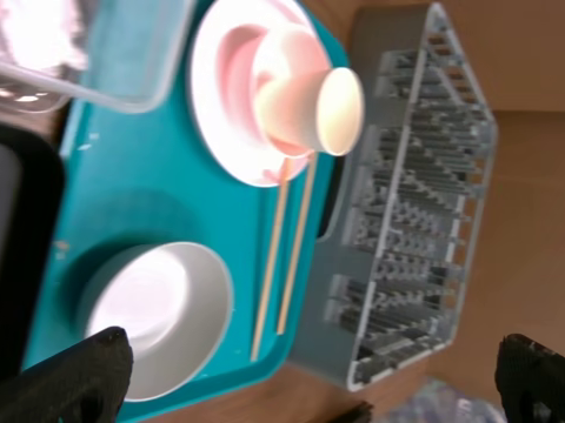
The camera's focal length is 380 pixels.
Determine whether the surface at [352, 219] is positioned farther from the camera than the surface at [44, 24]. Write 1 for yes and 0 for no.
Answer: 1
Determine whether the surface at [456, 58] is positioned farther from the camera than the surface at [125, 383]. Write 1 for yes and 0 for no.
Answer: 1
Determine whether the surface at [247, 168] is positioned farther from the camera than the surface at [51, 366]. Write 1 for yes and 0 for no.
Answer: 1
please estimate depth for the surface at [503, 120]
Answer: 113.6 centimeters
